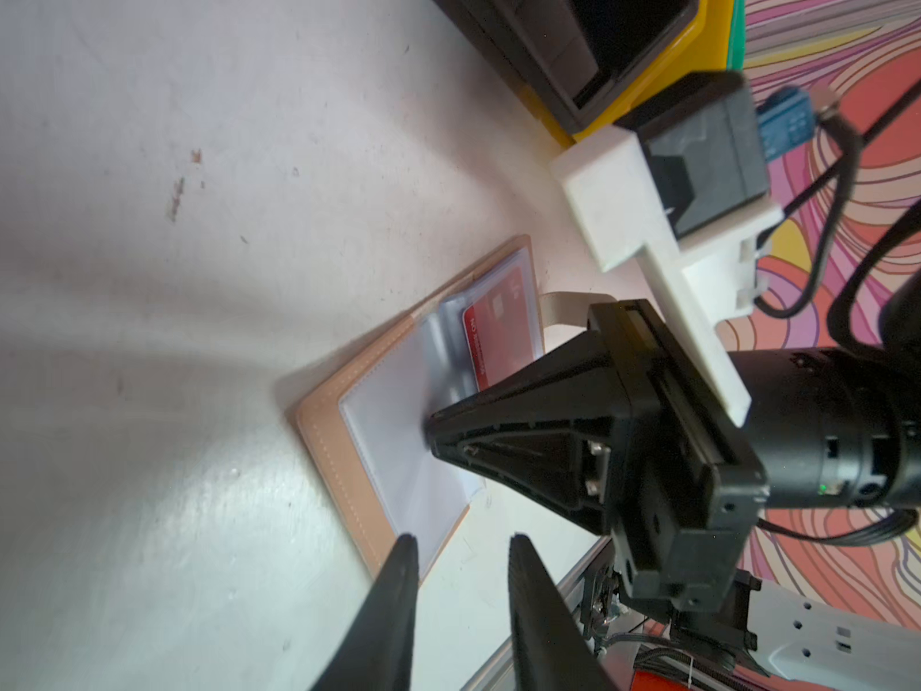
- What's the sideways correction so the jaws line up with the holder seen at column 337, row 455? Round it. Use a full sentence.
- The TCP must translate sideways to align with the holder seen at column 337, row 455, by 4 cm to the left.
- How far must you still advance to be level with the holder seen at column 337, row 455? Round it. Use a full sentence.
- Moving straight along its axis, the tool tip reaches the level of the holder seen at column 337, row 455 after 4 cm.
